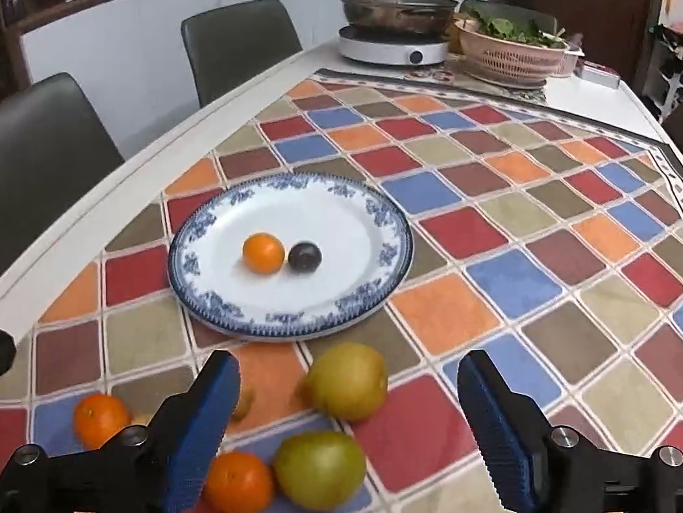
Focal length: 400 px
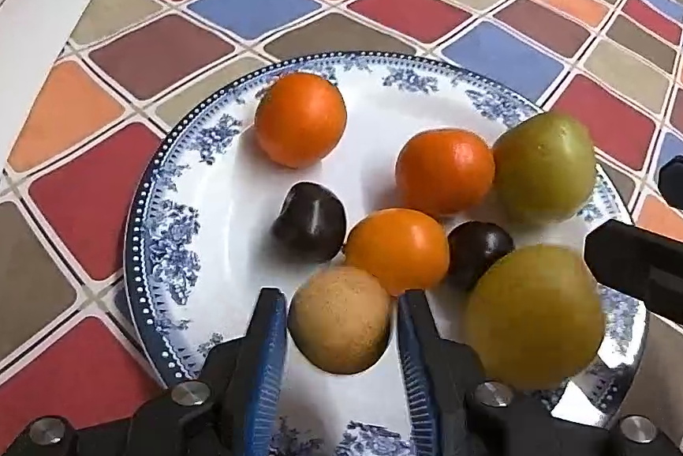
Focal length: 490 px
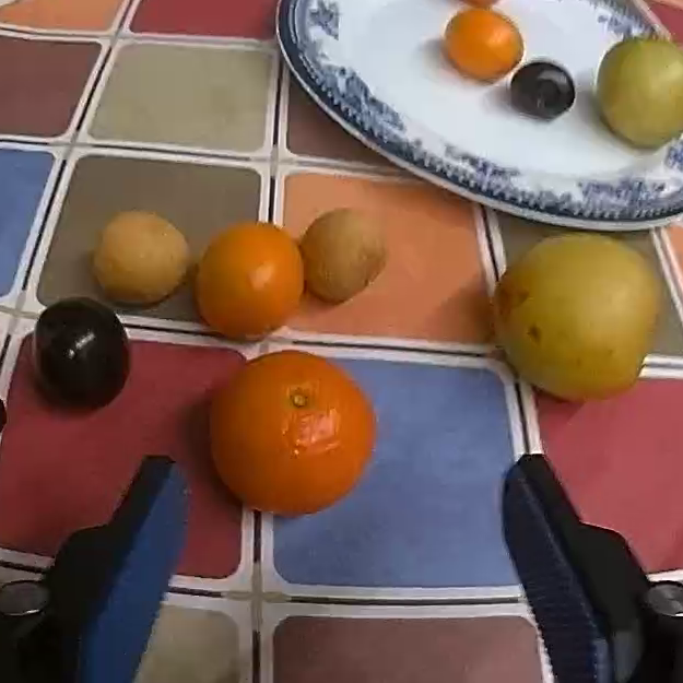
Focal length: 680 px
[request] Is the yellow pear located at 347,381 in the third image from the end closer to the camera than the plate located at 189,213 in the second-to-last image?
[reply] no
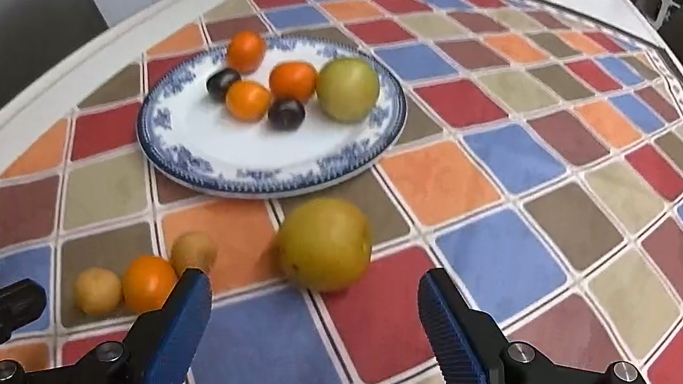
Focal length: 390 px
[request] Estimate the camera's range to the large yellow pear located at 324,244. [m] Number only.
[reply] 0.180
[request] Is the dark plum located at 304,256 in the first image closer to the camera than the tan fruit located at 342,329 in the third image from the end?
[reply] no
